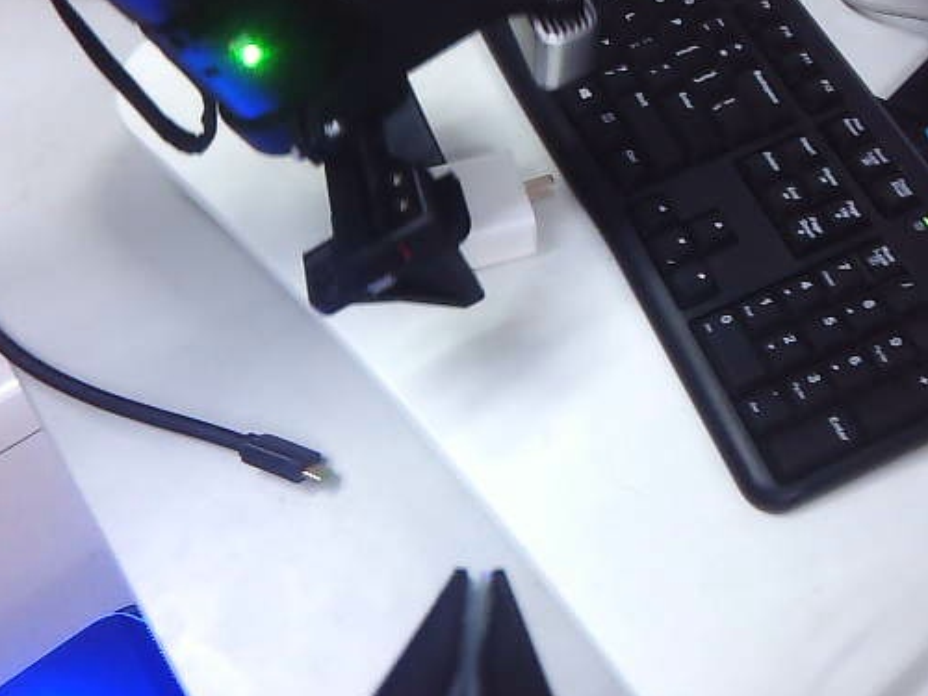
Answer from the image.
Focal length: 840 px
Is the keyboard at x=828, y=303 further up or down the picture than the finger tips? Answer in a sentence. The keyboard at x=828, y=303 is further up in the picture.
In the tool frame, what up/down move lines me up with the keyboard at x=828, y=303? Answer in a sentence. For the arm to point straight at the keyboard at x=828, y=303, its up/down shift in gripper coordinates is 0.127 m down.
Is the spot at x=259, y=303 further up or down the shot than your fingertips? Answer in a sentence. In the shot, the spot at x=259, y=303 appears further up.
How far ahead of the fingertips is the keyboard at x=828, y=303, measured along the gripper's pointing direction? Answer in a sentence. Projected onto the approach axis, the distance from the fingertips to the keyboard at x=828, y=303 comes to 0.239 m.
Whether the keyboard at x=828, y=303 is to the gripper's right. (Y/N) Y
